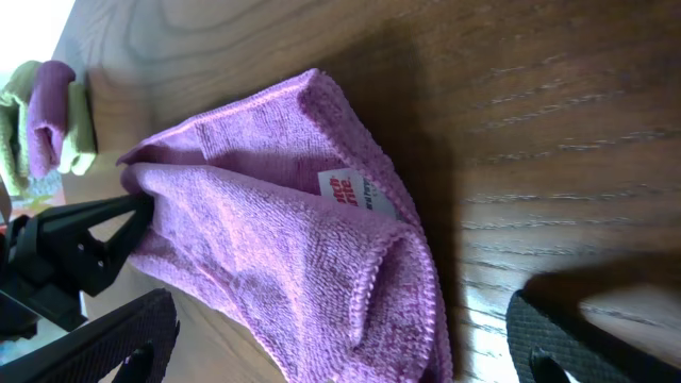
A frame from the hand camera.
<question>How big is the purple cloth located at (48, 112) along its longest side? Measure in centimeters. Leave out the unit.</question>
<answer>16.5</answer>
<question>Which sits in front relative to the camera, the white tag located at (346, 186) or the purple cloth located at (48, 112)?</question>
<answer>white tag</answer>
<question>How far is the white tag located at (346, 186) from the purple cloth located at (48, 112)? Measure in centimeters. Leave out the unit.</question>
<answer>47.2</answer>
